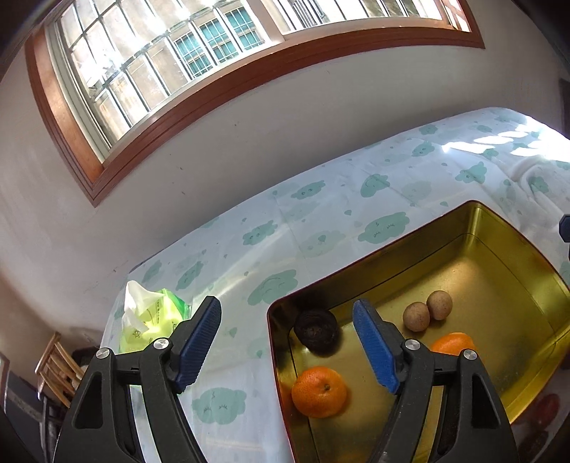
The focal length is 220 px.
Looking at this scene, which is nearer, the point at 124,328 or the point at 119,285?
the point at 124,328

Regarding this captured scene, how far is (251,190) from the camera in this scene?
59.4cm

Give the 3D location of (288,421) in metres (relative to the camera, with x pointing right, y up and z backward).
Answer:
(0.001, -0.115, -0.105)

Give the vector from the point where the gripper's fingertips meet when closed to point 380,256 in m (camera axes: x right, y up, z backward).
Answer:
(0.082, 0.022, -0.047)

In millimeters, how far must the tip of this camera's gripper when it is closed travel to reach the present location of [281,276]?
143

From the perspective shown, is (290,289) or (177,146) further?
(177,146)

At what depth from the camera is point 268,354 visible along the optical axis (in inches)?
7.84

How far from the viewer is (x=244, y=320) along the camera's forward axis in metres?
0.245

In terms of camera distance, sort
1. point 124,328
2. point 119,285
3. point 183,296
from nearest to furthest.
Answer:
point 124,328
point 183,296
point 119,285

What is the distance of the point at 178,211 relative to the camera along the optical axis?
0.604 meters

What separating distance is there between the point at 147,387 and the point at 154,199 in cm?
65.4

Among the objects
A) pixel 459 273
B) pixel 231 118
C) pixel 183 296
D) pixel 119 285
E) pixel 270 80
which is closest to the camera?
pixel 459 273

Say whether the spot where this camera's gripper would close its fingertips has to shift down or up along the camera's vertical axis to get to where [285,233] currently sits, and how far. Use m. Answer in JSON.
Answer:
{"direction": "up", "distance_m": 0.047}

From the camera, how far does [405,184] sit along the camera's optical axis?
29.5 centimetres

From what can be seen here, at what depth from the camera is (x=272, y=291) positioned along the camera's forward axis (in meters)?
0.259

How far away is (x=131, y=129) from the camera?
0.535 meters

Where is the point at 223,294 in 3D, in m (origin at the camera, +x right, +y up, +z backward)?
(-0.087, -0.073, -0.292)

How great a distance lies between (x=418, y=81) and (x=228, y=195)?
65.9 centimetres

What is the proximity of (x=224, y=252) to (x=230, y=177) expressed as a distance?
28.0 cm

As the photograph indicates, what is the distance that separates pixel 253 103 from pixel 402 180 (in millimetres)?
386

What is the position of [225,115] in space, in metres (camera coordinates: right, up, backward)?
(-0.149, 0.311, -0.464)

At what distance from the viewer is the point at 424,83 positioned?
42.0 cm

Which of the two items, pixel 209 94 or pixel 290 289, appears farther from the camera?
pixel 209 94

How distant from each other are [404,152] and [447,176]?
12.4 centimetres

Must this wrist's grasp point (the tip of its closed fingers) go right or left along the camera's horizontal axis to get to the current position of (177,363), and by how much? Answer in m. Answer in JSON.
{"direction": "left", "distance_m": 0.039}

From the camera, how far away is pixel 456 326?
0.445 ft

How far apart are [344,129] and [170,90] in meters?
0.606
